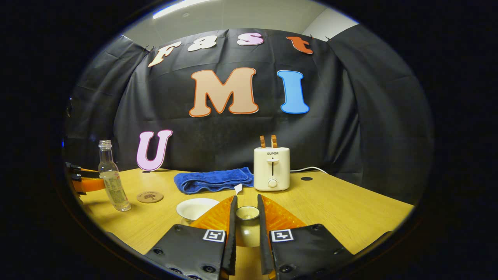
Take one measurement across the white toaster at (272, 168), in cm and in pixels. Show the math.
Actual size ≈ 12.6 cm
Edges: (253, 168), (289, 168)
Size in the image = 289 − 253 = 36 px
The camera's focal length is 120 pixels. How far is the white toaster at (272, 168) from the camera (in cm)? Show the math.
Depth = focal length × actual size / size in the image = 120 × 12.6 / 36 = 42.0 cm
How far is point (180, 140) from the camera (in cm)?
71.1
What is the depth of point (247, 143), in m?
0.698
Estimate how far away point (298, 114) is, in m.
0.641
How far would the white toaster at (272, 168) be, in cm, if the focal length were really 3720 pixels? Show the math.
Depth = focal length × actual size / size in the image = 3720 × 12.6 / 36 = 1302.0 cm
